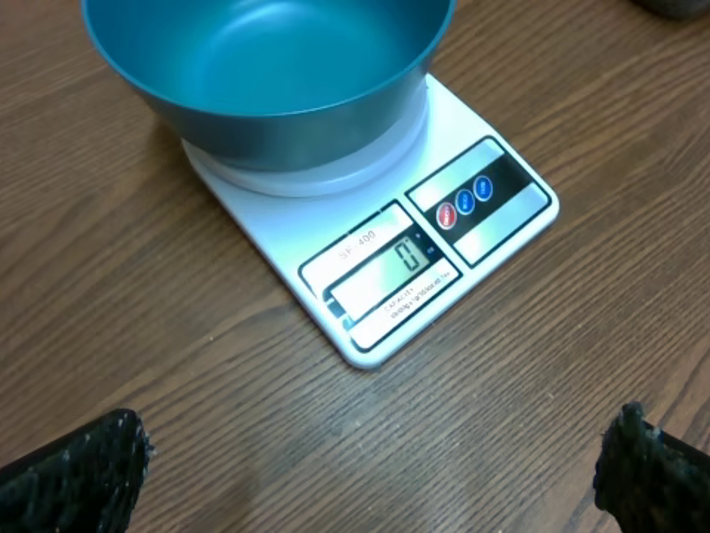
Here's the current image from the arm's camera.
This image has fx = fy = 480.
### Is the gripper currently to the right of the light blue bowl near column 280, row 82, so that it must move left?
Yes.

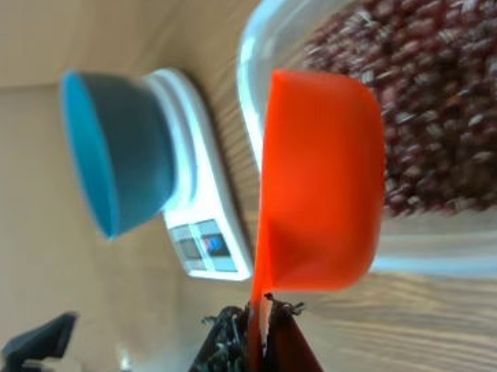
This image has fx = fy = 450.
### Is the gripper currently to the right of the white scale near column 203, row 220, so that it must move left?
Yes.

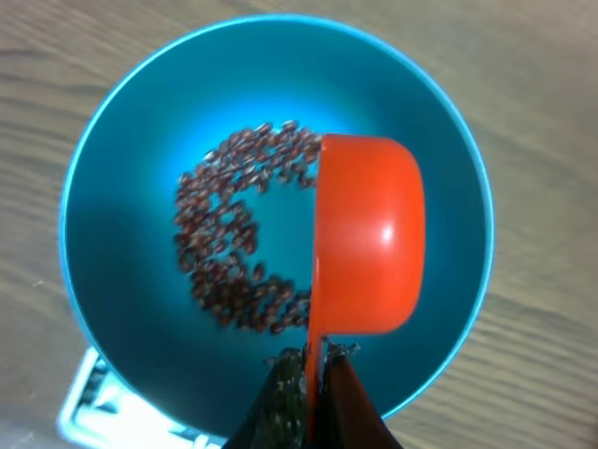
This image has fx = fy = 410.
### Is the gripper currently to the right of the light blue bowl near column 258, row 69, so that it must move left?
Yes.

